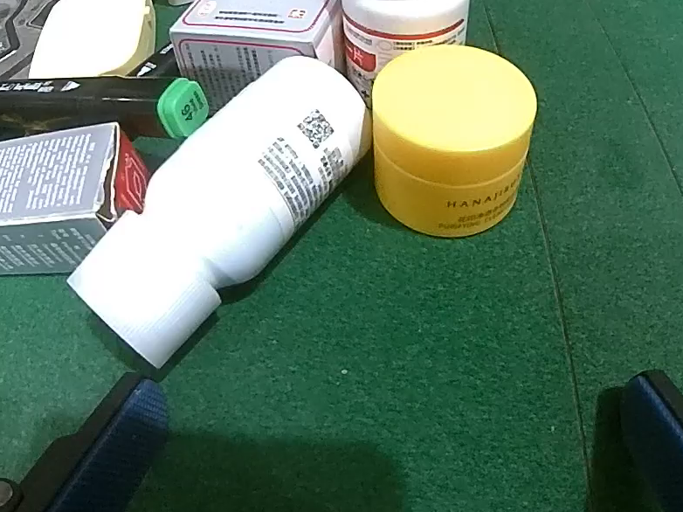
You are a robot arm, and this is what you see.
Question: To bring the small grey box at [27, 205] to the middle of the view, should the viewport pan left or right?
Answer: left

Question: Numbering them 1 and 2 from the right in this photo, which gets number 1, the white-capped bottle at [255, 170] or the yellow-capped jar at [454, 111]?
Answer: the yellow-capped jar

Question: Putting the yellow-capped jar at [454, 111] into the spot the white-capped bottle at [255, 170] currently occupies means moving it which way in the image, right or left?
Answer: left

